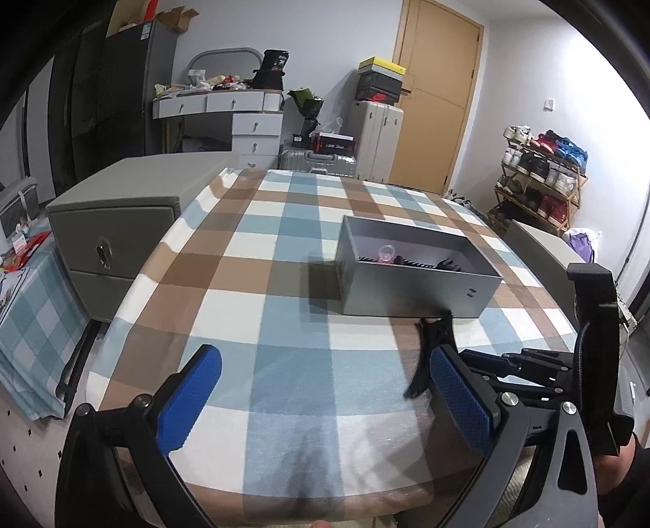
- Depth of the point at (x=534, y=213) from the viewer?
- 44.8 inches from the camera.
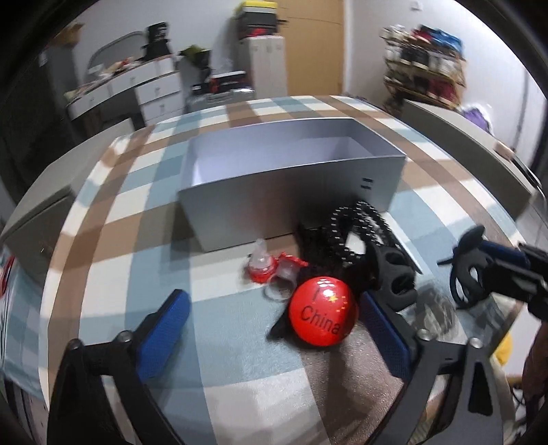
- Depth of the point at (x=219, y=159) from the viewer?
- 8.2 inches from the camera.
